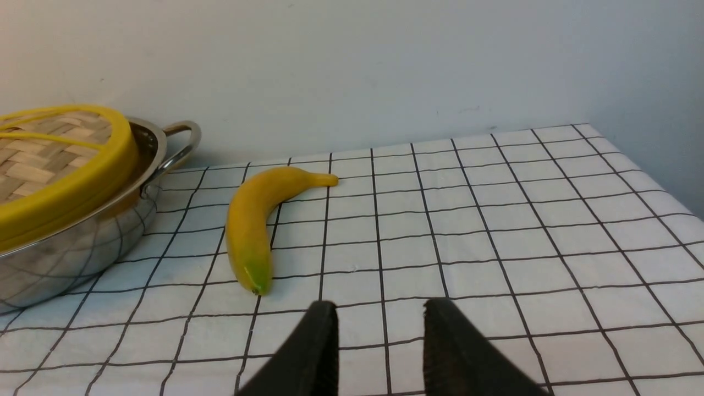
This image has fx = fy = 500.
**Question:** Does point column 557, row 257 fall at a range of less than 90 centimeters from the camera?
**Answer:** yes

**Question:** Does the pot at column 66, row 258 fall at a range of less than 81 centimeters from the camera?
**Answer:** yes

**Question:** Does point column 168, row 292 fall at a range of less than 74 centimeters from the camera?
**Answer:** yes

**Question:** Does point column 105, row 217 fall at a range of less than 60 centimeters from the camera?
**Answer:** yes

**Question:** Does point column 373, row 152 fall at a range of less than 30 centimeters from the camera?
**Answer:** no

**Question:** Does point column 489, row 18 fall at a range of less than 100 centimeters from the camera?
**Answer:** yes

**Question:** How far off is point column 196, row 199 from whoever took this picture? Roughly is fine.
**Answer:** 52 centimeters

